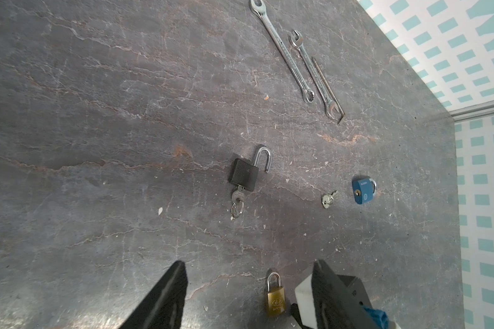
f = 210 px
### If someone at the camera is told to take the leftmost of the two, which do they pick, the blue padlock @ <364, 186> or the black padlock @ <244, 172>?
the black padlock

### If you reflected this image in a mirror held along its side edge, would the reflection show the blue padlock @ <364, 186> to the left or right of the black padlock @ <244, 172>?
left

